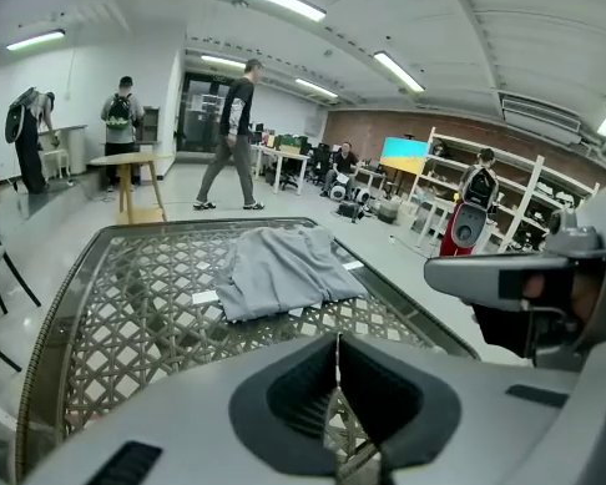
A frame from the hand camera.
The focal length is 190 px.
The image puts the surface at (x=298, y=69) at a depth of 3.69 m.
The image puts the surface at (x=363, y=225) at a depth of 2.80 m.
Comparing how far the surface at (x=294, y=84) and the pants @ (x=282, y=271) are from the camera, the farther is the surface at (x=294, y=84).
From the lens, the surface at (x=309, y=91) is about 4.77 m away.
